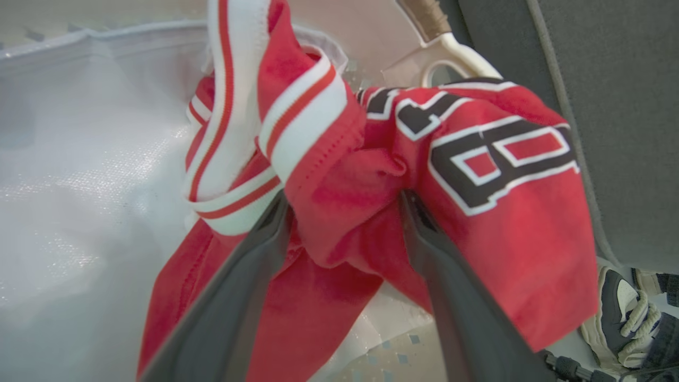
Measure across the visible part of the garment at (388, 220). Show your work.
Physical size ≈ 15.9 cm
Endpoints: (186, 180), (594, 261)
Size in the image = √((594 − 186)² + (261 − 180)²) = 416 px
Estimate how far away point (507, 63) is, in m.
0.273
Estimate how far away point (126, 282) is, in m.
0.139
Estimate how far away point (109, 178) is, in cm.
13.8
